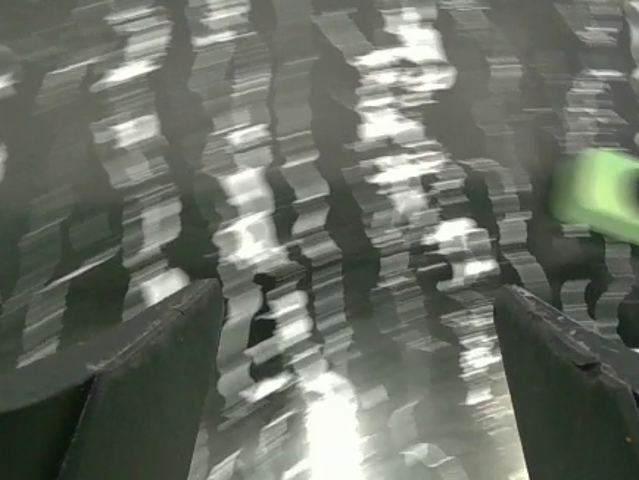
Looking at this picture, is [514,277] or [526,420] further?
[514,277]

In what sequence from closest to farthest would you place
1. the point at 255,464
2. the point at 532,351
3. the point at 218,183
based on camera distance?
the point at 532,351
the point at 255,464
the point at 218,183

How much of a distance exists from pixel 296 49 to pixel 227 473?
26.4cm

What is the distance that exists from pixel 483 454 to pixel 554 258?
0.137 m

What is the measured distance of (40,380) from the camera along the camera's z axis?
8.5cm

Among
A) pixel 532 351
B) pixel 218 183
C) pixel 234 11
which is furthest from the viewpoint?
pixel 234 11

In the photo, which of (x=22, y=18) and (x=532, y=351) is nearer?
(x=532, y=351)

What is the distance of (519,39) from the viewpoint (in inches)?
16.33

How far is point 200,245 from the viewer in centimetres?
34.2

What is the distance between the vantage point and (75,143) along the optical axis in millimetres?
344

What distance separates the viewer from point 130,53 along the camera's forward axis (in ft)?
1.187

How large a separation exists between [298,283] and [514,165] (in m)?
0.173

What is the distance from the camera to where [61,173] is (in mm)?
339

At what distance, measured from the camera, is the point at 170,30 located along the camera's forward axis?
1.213ft

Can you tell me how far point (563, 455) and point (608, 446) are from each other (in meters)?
0.020

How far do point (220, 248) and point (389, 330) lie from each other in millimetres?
113

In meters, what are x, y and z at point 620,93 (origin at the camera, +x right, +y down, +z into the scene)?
(0.231, -0.113, 0.420)

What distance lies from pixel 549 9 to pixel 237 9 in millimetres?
238

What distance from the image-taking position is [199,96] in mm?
363

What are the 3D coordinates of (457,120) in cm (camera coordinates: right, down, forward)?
(9.5, -8.3, 39.0)

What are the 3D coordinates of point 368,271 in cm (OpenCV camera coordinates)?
(3.1, 1.9, 35.5)

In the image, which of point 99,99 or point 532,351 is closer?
point 532,351

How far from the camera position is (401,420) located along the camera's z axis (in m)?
0.337
